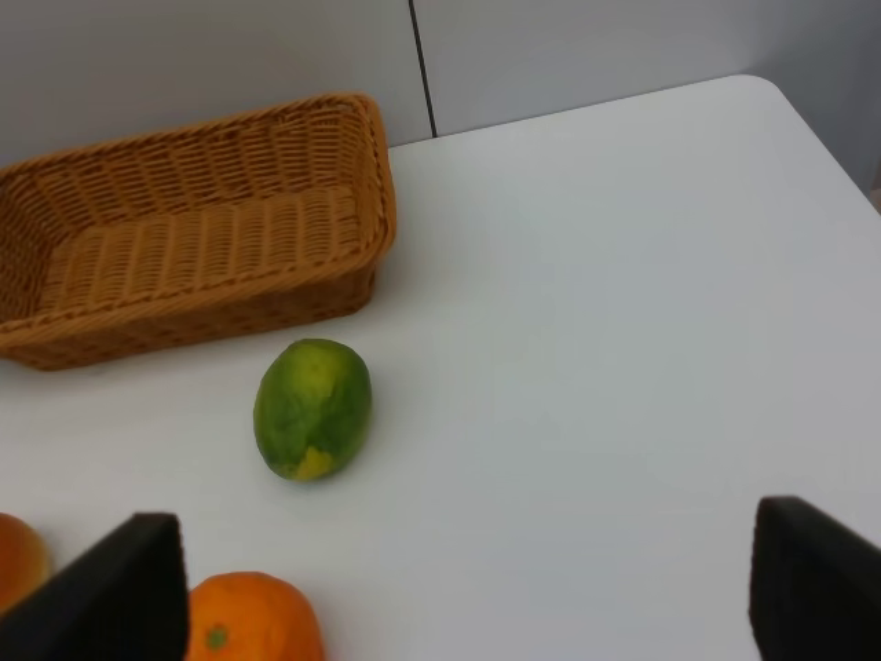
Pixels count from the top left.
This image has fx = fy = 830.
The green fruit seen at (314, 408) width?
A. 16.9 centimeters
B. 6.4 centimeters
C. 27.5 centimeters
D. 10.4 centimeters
B
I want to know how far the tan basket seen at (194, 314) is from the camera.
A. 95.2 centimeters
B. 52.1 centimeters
B
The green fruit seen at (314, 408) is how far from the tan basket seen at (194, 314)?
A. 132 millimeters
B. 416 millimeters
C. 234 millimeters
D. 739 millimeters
A
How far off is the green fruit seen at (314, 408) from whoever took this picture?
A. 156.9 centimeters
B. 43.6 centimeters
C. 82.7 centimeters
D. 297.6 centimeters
B
